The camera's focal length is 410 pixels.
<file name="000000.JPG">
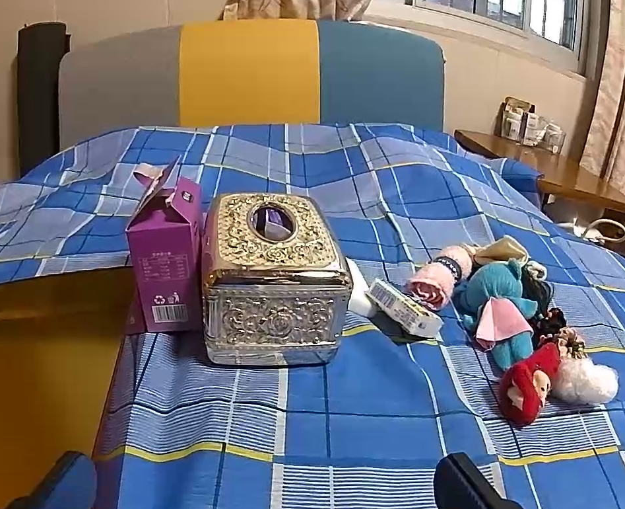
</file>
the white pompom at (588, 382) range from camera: 0.32 meters
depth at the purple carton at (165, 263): 0.35 meters
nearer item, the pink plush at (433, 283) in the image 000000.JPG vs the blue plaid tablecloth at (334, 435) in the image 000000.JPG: The blue plaid tablecloth
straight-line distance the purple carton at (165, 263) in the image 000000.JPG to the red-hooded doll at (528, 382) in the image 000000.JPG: 0.34 meters
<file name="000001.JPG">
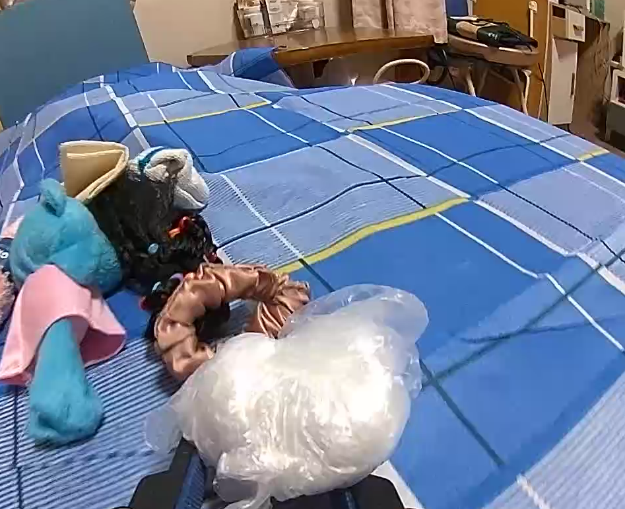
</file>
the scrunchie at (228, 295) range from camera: 0.16 meters
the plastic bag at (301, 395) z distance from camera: 0.09 meters
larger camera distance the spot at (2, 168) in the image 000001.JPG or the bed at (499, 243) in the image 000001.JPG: The spot at (2, 168) in the image 000001.JPG
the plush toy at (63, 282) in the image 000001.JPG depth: 0.17 meters
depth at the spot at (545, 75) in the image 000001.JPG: 1.56 meters
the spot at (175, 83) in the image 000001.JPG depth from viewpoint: 0.62 meters
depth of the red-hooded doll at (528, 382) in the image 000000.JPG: 0.31 meters
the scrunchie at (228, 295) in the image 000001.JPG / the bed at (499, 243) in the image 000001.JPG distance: 0.16 meters
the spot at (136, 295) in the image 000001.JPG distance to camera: 0.22 meters
